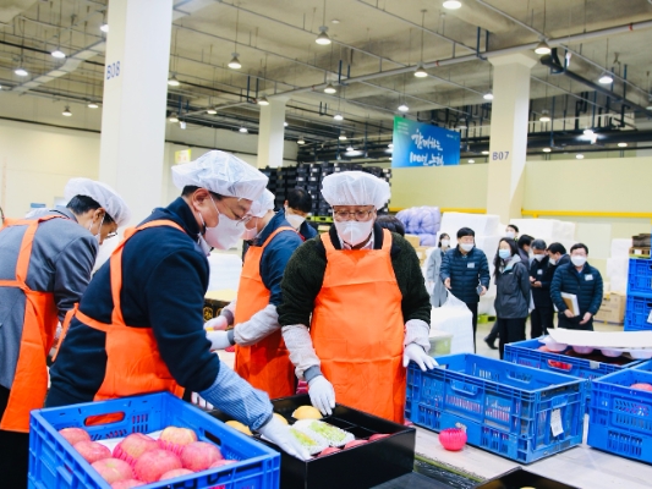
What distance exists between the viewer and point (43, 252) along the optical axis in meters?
2.11

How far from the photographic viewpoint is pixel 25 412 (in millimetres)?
2069

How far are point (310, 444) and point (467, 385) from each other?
669 millimetres

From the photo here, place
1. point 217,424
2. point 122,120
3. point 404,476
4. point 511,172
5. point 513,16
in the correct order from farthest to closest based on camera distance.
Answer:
1. point 511,172
2. point 513,16
3. point 122,120
4. point 404,476
5. point 217,424

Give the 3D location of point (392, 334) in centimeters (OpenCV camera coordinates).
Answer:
(25, 33, 214)

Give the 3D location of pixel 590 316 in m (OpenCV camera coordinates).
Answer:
(2.72, 0.74, 5.92)

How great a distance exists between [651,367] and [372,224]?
4.48ft

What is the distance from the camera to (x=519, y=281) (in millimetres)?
6371

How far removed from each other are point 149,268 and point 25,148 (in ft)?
61.8

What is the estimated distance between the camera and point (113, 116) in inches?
230

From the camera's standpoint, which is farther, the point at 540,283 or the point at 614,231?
the point at 614,231

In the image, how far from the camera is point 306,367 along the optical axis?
2020 mm

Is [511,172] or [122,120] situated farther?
[511,172]

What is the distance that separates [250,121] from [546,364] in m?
18.4

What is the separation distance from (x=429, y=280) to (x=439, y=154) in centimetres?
619

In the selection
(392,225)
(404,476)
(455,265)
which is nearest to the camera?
(404,476)

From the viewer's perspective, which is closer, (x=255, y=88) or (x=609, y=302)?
(x=609, y=302)

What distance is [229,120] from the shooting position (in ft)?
65.1

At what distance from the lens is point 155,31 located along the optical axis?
5.93 metres

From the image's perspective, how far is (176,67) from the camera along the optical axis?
14568 mm

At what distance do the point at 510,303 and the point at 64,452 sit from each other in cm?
584

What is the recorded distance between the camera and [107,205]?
7.97ft

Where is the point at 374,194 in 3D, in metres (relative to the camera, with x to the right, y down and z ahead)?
(0.19, -0.19, 2.26)
